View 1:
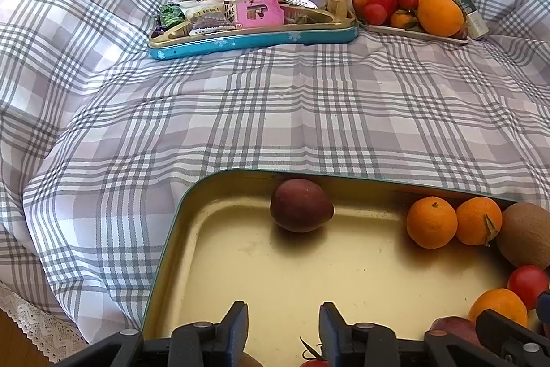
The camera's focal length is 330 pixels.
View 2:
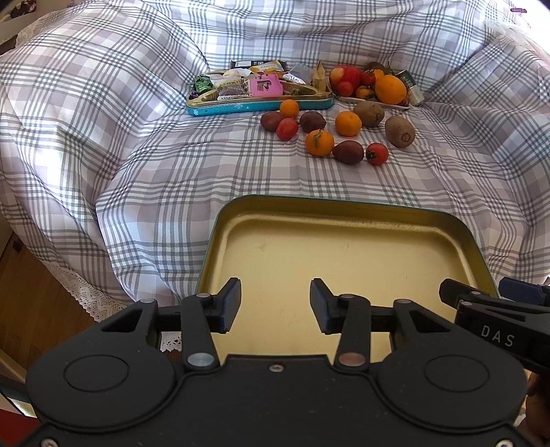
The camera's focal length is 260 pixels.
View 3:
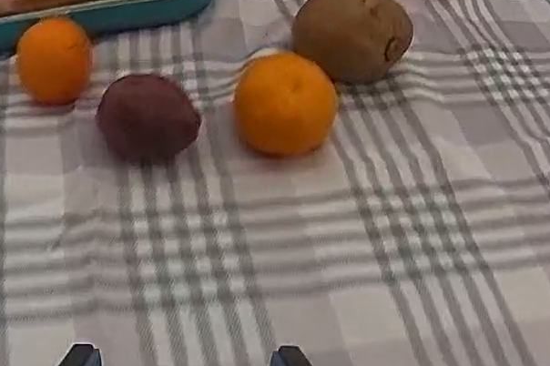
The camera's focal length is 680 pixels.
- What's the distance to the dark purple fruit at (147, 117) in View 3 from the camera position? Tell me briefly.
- From the lens, the dark purple fruit at (147, 117) in View 3 is about 10.8 inches away.
